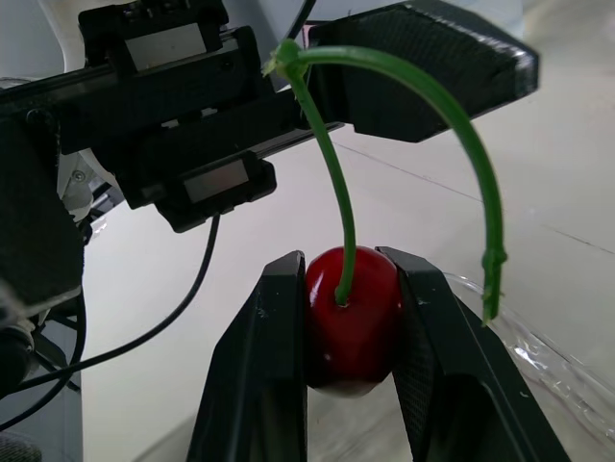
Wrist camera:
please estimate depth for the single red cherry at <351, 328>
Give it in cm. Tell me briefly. The camera is 7.1cm from the single red cherry at <351, 328>.
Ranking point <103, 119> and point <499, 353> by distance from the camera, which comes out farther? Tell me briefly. Point <103, 119> is farther.
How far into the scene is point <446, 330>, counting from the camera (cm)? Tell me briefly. Maybe 6.2cm.
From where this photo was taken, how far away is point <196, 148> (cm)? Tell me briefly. 10.1cm or so.
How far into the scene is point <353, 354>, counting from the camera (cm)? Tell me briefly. Looks like 7.0cm.
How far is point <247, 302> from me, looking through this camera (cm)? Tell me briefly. Approximately 6.9cm.
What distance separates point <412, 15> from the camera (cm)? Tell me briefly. 6.5cm, roughly.
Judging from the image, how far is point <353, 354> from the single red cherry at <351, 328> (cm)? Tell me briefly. About 0.5cm, straight-line.
